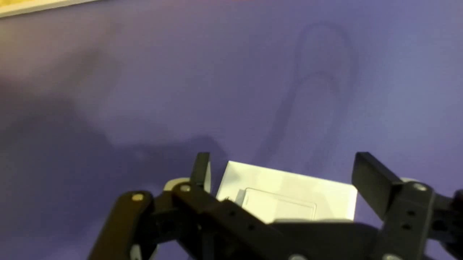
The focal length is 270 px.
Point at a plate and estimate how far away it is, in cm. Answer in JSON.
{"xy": [289, 178], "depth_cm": 24.2}
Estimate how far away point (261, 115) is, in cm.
29.0
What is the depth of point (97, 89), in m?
0.428
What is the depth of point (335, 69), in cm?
28.4
